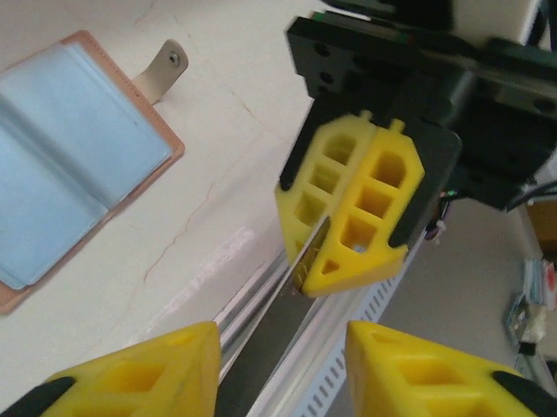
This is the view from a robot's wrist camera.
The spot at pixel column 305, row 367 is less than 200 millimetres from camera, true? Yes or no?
No

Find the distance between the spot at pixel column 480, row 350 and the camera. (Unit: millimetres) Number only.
572

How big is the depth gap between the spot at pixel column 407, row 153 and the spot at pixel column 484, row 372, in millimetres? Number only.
46

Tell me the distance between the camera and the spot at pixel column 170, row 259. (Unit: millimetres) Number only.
261

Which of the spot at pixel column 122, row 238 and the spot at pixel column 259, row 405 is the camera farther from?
spot at pixel column 259, row 405

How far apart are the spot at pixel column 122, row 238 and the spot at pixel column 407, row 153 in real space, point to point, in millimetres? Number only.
202

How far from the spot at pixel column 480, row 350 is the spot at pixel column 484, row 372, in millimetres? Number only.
622

